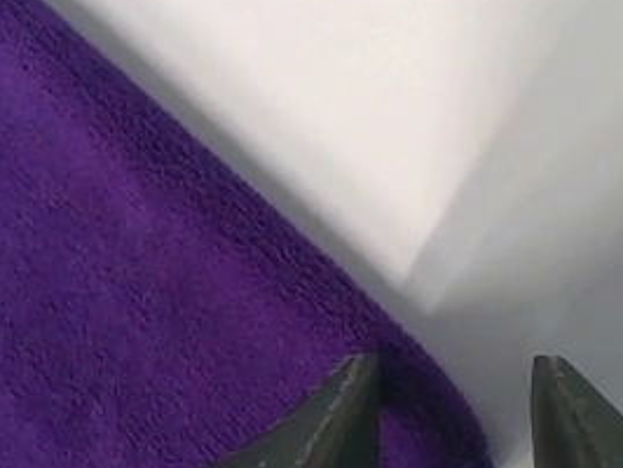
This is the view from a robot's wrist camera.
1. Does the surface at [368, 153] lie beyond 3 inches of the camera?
yes
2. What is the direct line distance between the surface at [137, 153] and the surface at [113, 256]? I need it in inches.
around 0.8 inches
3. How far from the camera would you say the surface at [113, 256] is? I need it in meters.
around 0.190 meters
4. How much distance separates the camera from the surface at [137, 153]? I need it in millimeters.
around 187 millimeters
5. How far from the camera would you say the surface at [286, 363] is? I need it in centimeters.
around 17.3 centimeters
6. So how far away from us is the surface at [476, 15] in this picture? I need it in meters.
around 0.151 meters
